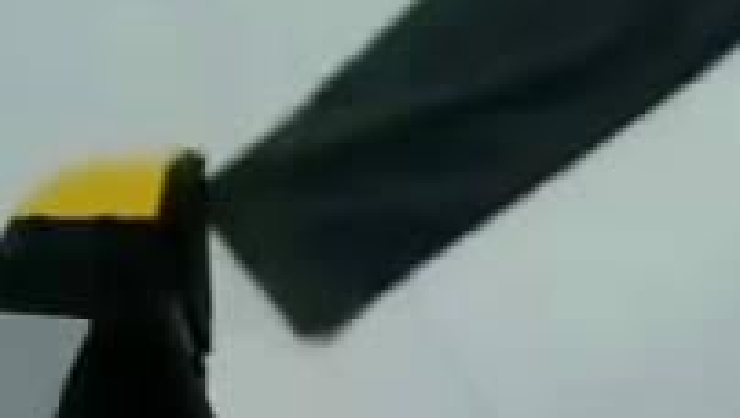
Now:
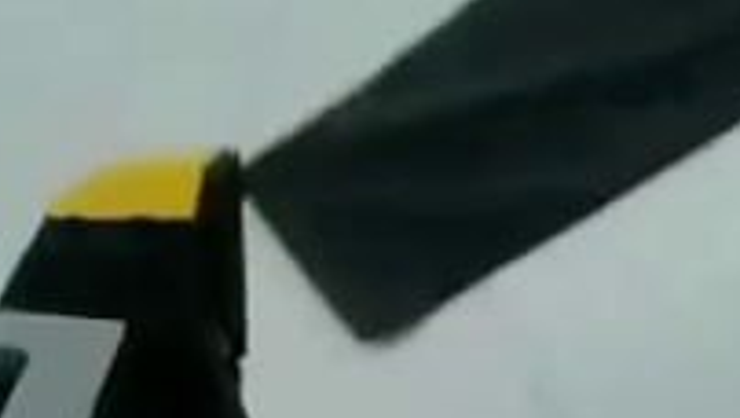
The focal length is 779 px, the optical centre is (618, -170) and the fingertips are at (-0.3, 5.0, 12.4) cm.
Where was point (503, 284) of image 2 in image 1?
[422, 283]
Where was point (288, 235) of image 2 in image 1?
[237, 243]
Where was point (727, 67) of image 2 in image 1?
[607, 80]
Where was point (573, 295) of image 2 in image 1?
[486, 294]
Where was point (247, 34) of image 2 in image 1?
[199, 65]
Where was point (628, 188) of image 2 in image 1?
[522, 195]
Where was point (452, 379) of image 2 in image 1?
[385, 374]
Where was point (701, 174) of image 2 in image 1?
[589, 180]
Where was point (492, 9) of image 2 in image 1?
[410, 30]
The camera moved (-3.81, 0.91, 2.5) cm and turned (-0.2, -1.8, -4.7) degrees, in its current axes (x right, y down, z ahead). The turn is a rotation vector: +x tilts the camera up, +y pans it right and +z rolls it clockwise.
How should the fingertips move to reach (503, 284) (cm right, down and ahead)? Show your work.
Match in image 1: (422, 283)
Lens distortion: too large to triangulate
Depth by eye ≈ 21.5 cm
Right of the camera ≈ -3.6 cm
Down from the camera ≈ 14.4 cm
From the fingertips = (right, down, depth) − fingertips = (-3.6, 14.4, 21.5) − (-0.3, 5.0, 12.4) = (-3.3, 9.4, 9.1) cm
Between the fingers? no
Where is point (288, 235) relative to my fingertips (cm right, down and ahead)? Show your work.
Match in image 1: (237, 243)
Lens distortion: too large to triangulate
Depth by eye ≈ 22.8 cm
Right of the camera ≈ -11.5 cm
Down from the camera ≈ 14.2 cm
From the fingertips = (right, down, depth) − fingertips = (-11.5, 14.2, 22.8) − (-0.3, 5.0, 12.4) = (-11.2, 9.2, 10.4) cm
Between the fingers? no
